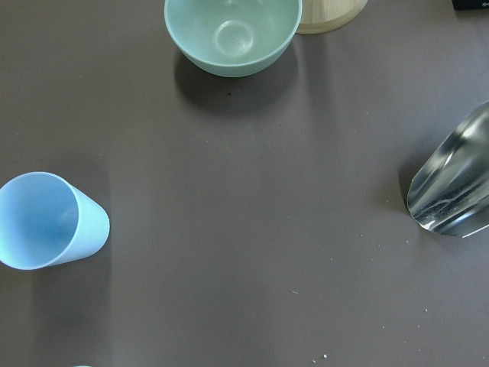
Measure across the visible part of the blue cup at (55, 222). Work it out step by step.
Real span: about 7.1 cm
Endpoints: (55, 174), (55, 264)
Apparent span = 264 - 174 = 90 px
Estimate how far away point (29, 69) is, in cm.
39.9
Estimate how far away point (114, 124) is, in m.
0.38
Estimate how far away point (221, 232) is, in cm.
34.8
